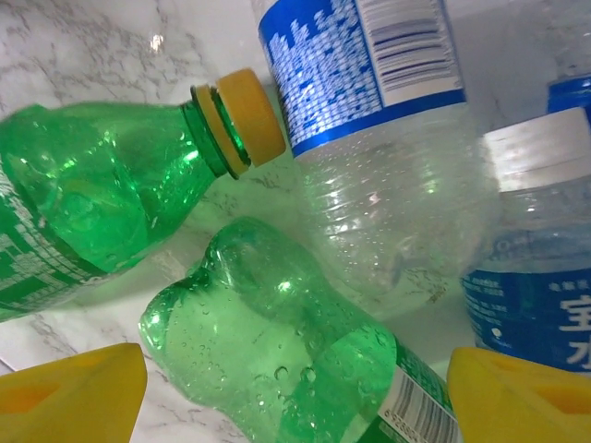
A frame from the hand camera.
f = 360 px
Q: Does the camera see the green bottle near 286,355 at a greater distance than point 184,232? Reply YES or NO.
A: NO
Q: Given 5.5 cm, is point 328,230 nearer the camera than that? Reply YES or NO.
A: NO
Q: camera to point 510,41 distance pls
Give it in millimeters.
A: 145 mm
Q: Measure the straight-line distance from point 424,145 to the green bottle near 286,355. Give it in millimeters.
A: 72 mm
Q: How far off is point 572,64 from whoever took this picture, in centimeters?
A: 14.6 cm
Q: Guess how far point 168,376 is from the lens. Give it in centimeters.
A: 11.3 cm
